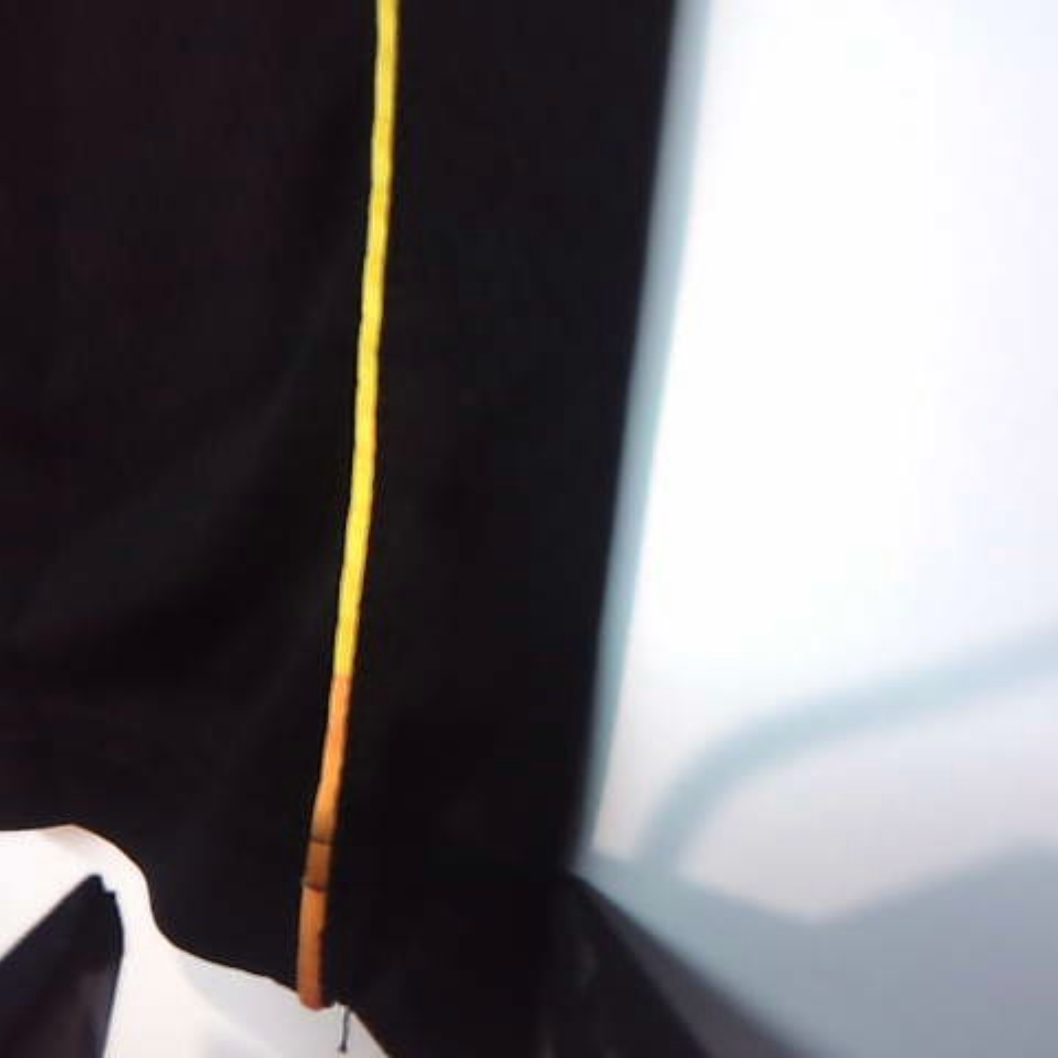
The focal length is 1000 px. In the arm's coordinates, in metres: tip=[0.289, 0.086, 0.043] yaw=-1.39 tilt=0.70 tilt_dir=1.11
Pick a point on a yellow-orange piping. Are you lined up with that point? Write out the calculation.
Yellow-orange piping: pixel (360, 508)
Where the gripper would land, going straight down: (446, 846)
Gap right in the picture ≈ -0.008 m
Gap up in the picture ≈ 0.037 m
Picture right, in the arm's axes = (cos(yaw), sin(yaw)) = (cos(-1.39), sin(-1.39)) = (0.180, -0.984)
Picture up, in the arm's axes = (-sin(yaw), cos(yaw)) = (0.984, 0.180)
Move = gap right × picture right + gap up × picture up = -0.008 × (0.180, -0.984) + 0.037 × (0.984, 0.180) = (0.035, 0.015) m
Goal = tip + move = (0.289, 0.086) + (0.035, 0.015) = (0.324, 0.101) m
Length of the move = √(0.035² + 0.015²) = 0.038 m
Lined up (within 0.02 m)? 0.038 ≥ 0.02, so no
